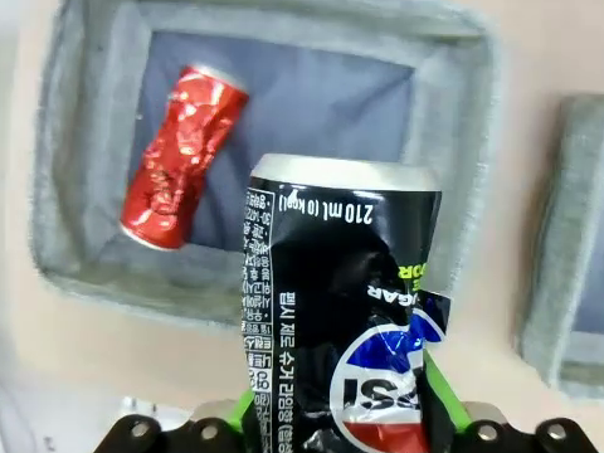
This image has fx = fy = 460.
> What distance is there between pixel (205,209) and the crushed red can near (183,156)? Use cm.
About 6.4 cm
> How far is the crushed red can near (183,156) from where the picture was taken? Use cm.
About 29.4 cm
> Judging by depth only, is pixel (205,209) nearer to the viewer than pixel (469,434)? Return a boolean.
False
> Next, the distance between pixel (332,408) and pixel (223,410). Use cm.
About 2.9 cm
